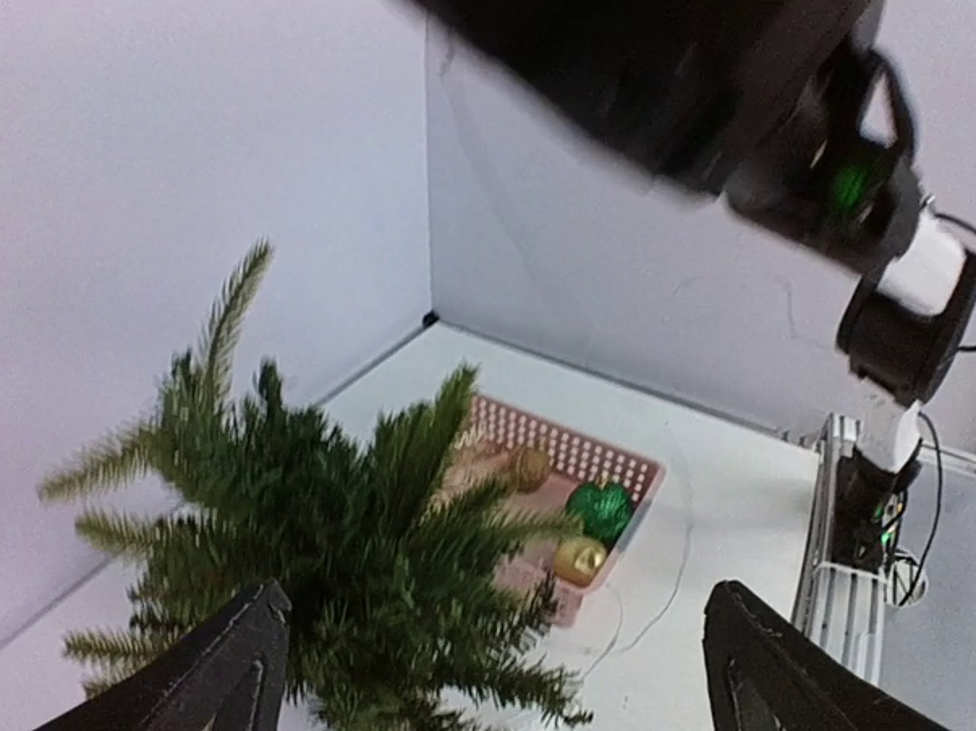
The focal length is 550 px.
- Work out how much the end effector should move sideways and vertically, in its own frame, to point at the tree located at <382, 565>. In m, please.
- The in-plane displacement from the gripper axis to the tree located at <382, 565> amounts to 0.051 meters to the left and 0.099 meters down.
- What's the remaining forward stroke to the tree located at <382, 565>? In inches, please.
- 3.8 inches in the pointing direction.
